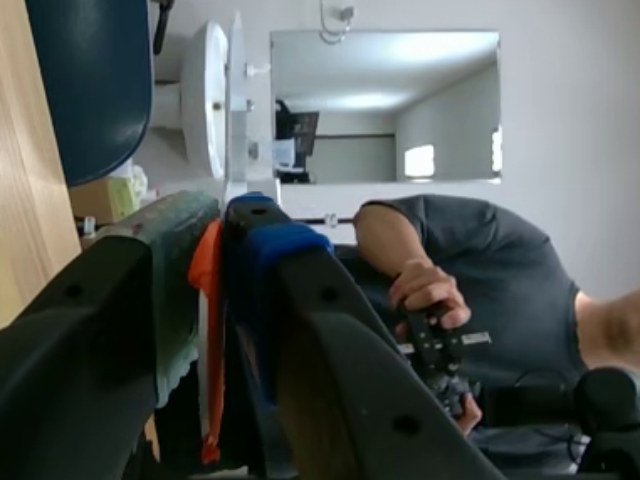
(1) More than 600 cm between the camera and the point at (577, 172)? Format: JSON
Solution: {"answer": false}
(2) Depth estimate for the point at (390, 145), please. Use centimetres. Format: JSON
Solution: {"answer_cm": 305.6}
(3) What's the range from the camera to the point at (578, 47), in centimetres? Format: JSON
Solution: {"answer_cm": 265.2}
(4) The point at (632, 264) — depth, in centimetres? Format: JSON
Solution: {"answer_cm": 274.4}
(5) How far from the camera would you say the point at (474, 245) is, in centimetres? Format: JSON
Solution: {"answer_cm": 104.6}
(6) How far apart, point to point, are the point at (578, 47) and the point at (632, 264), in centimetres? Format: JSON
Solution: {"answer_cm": 90.7}
